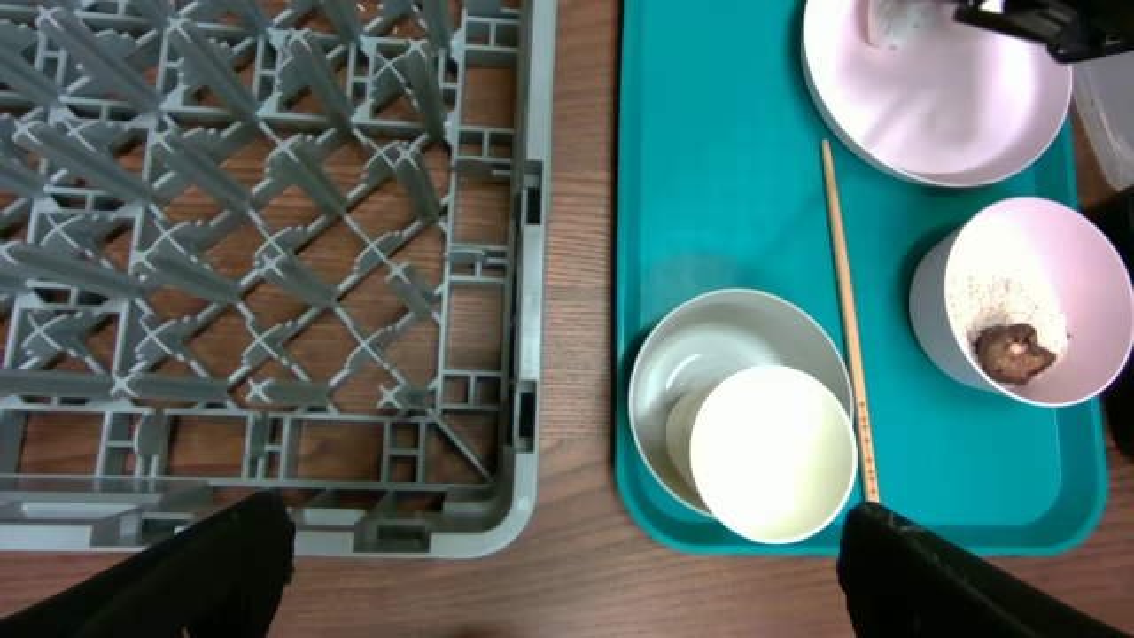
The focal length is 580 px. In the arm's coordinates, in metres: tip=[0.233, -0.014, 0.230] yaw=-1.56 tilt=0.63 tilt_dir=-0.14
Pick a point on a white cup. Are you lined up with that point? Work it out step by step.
White cup: at (762, 445)
Where the gripper would land, going straight down: (528, 460)
Error right in the image: about 0.102 m
Error up in the image: about 0.005 m
Image right, in the arm's axes = (cos(yaw), sin(yaw)) = (cos(-1.56), sin(-1.56)) = (0.011, -1.000)
Image up, in the arm's axes = (-sin(yaw), cos(yaw)) = (1.000, 0.011)
Move = error right * image right + error up * image up = 0.102 * (0.011, -1.000) + 0.005 * (1.000, 0.011) = (0.006, -0.102) m
New position = tip + move = (0.233, -0.014) + (0.006, -0.102) = (0.239, -0.116) m
Length of the move = sqrt(0.006^2 + (-0.102)^2) = 0.102 m
Lined up (within 0.02 m)? 0.102 >= 0.02, so no
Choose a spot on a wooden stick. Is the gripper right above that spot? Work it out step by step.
Wooden stick: at (869, 466)
Where the gripper would land, going straight down: (528, 460)
Error right in the image: about 0.207 m
Error up in the image: about -0.012 m
Image right, in the arm's axes = (cos(yaw), sin(yaw)) = (cos(-1.56), sin(-1.56)) = (0.011, -1.000)
Image up, in the arm's axes = (-sin(yaw), cos(yaw)) = (1.000, 0.011)
Move = error right * image right + error up * image up = 0.207 * (0.011, -1.000) + (-0.012) * (1.000, 0.011) = (-0.010, -0.207) m
New position = tip + move = (0.233, -0.014) + (-0.010, -0.207) = (0.223, -0.221) m
Length of the move = sqrt((-0.010)^2 + (-0.207)^2) = 0.207 m
Lined up (within 0.02 m)? 0.207 >= 0.02, so no
